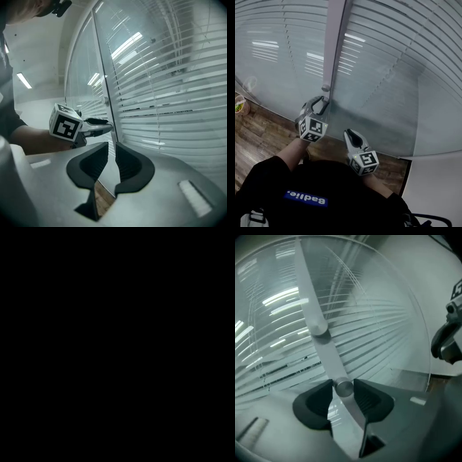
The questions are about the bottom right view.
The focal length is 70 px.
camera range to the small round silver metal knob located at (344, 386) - 11 cm
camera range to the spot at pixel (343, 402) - 10 cm
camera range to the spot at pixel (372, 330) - 18 cm
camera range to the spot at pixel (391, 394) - 4 cm
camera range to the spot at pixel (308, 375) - 11 cm
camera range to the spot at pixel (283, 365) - 9 cm
